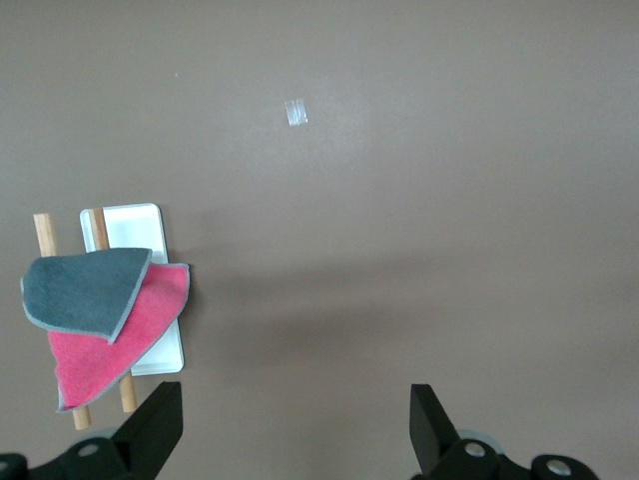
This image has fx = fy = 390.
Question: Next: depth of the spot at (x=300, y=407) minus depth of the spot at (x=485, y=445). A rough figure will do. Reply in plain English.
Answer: Seen from the camera, the spot at (x=300, y=407) lies further off than the spot at (x=485, y=445) by about 46 cm.

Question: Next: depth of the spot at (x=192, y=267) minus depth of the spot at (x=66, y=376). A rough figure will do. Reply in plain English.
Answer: Seen from the camera, the spot at (x=192, y=267) lies further off than the spot at (x=66, y=376) by about 13 cm.

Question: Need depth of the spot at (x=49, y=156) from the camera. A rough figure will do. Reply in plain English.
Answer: The distance from the camera to the spot at (x=49, y=156) is 51 cm.

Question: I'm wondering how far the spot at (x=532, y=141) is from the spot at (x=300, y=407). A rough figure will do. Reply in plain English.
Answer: From the spot at (x=300, y=407) to the spot at (x=532, y=141) it is 49 cm.

